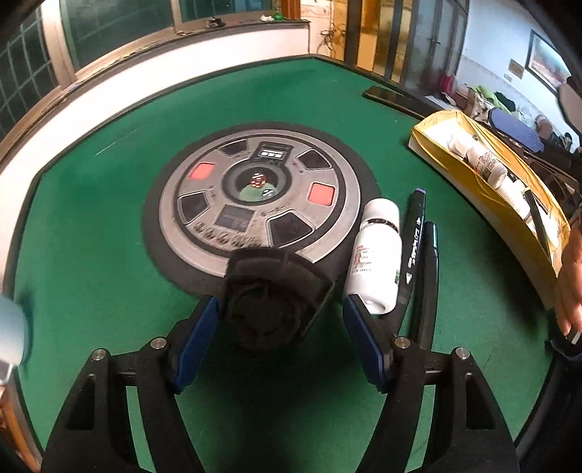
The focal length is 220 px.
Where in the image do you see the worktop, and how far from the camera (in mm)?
(108, 218), 191 mm

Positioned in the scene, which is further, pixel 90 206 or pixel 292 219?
pixel 90 206

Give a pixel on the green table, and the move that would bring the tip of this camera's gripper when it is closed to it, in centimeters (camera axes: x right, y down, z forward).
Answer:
(90, 226), offset (-21.4, -5.0, 5.6)

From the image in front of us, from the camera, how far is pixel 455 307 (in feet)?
0.43

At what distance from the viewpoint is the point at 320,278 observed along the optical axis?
0.12 m

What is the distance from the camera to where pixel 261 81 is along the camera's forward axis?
0.37 metres

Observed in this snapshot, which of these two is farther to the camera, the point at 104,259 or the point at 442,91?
the point at 442,91

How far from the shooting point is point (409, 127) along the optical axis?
273 millimetres

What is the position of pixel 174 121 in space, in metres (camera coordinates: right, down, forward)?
(-0.168, -0.189, 0.293)

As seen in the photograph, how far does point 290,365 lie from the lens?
12.2 cm

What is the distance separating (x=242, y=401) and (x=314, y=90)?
0.44 meters

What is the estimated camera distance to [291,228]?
17.5 cm

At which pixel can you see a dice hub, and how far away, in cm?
[259, 204], 18.8 cm

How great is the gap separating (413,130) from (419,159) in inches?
1.49

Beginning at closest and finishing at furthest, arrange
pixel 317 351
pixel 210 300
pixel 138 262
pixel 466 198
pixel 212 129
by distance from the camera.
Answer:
1. pixel 210 300
2. pixel 317 351
3. pixel 138 262
4. pixel 466 198
5. pixel 212 129

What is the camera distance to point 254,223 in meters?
0.18

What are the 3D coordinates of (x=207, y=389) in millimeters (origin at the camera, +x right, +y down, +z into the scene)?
(-46, 94, 113)

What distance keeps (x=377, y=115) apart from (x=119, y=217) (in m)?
0.38

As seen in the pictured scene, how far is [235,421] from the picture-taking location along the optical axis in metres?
0.10

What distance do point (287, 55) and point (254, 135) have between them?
1.30 meters
